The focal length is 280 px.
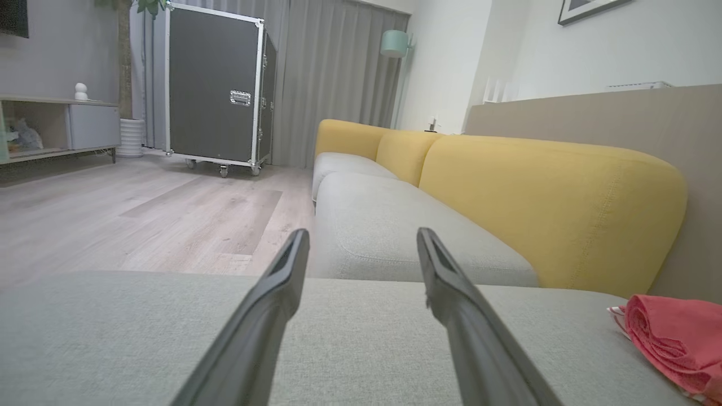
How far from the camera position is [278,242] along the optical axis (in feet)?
4.50

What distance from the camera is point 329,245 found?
0.71m

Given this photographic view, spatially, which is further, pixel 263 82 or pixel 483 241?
pixel 263 82

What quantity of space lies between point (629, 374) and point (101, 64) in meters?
3.72

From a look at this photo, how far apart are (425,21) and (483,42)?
139.4 cm

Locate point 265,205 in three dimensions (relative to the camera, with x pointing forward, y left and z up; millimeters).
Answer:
(1894, 651, 67)

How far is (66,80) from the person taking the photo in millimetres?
2036

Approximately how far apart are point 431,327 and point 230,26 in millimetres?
2606

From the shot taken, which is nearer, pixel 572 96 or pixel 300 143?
pixel 572 96

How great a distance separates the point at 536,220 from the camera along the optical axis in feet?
2.63

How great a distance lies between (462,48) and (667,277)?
185.5 cm

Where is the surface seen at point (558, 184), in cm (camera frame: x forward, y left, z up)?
(75.0, -54.8, 8.5)

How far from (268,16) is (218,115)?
1.62 meters

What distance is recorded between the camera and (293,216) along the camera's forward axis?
176.2cm

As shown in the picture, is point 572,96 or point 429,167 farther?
point 429,167

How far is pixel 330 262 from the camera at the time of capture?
659 mm

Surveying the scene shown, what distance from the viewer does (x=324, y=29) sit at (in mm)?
3182

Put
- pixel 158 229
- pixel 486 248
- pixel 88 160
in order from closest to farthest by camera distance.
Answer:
1. pixel 486 248
2. pixel 158 229
3. pixel 88 160

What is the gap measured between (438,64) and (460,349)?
8.853 ft

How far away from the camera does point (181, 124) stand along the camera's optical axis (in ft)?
7.32

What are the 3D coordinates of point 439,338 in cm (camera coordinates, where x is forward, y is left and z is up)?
(31.5, -9.1, -14.2)

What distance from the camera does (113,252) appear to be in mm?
1040

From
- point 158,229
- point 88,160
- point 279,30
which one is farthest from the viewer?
point 279,30
